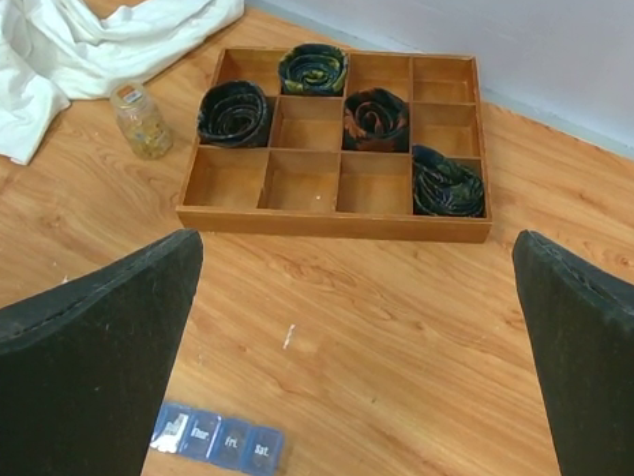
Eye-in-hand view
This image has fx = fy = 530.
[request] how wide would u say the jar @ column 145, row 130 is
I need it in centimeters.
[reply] Around 4.9 cm
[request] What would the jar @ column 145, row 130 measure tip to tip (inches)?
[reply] Around 3.9 in
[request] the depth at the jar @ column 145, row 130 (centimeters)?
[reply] Around 63.6 cm
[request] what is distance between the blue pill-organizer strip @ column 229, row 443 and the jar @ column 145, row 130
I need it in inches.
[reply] Around 14.5 in
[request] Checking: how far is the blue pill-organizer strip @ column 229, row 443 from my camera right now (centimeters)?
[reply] Around 46.9 cm
